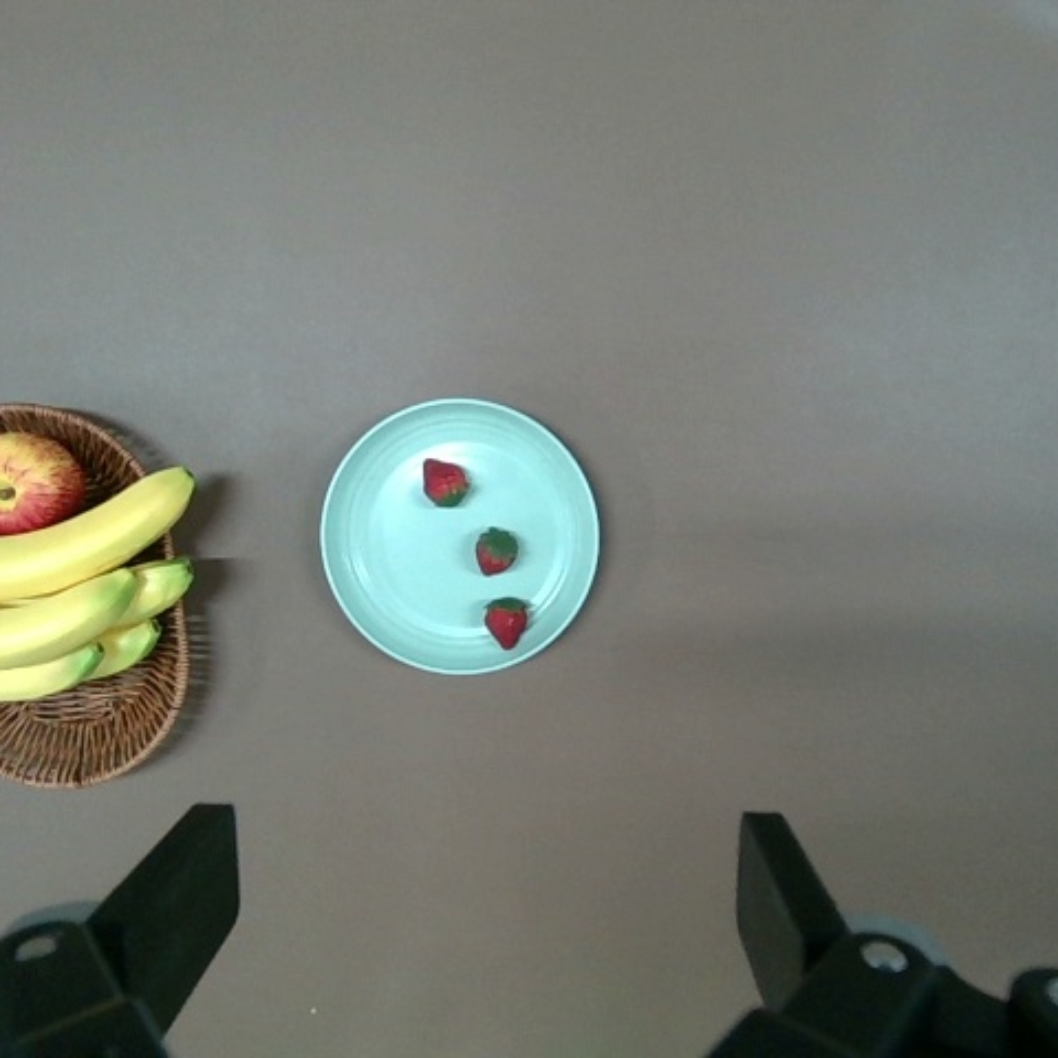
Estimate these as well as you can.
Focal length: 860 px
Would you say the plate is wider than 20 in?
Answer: no
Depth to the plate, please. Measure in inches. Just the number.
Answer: 24.9
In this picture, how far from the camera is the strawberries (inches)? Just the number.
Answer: 23.6
